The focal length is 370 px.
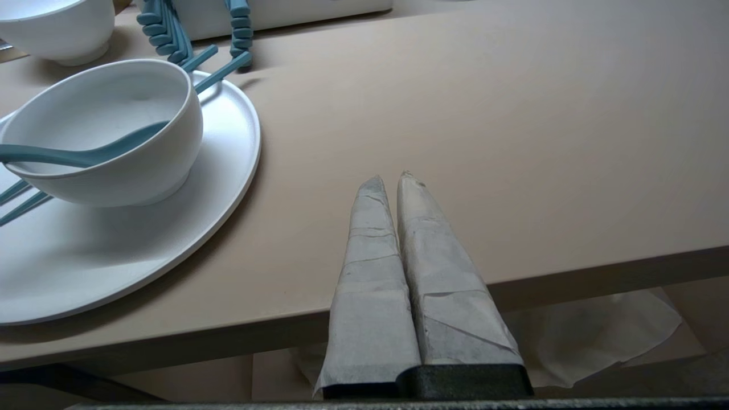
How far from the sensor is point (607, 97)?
28.5cm

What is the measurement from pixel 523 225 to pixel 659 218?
0.079 meters

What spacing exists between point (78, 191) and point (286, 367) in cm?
50.7

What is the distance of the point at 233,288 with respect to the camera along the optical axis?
20.3 centimetres

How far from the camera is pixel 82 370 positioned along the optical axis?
0.206m

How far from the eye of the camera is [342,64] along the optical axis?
1.120 feet

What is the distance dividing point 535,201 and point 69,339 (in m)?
0.272

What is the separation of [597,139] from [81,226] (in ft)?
1.173

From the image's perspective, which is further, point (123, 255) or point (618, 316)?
point (618, 316)

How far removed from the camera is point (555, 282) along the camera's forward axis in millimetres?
199

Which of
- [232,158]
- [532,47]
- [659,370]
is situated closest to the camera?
[232,158]

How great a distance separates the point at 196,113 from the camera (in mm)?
225

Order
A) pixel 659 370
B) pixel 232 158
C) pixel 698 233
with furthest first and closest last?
pixel 659 370 > pixel 232 158 > pixel 698 233

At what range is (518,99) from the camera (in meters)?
0.291

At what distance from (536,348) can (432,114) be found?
17.23 inches

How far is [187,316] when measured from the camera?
19.4cm

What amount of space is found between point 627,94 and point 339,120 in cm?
22.9

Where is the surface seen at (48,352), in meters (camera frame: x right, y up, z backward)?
(-0.164, -0.075, -0.186)

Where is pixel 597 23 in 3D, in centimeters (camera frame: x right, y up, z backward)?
(22.8, 18.1, -36.0)

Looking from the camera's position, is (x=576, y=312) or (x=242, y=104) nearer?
(x=242, y=104)

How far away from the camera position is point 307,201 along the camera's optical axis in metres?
0.239

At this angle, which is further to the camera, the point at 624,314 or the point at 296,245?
the point at 624,314

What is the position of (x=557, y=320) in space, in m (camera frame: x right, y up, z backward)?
(0.299, -0.179, -0.572)
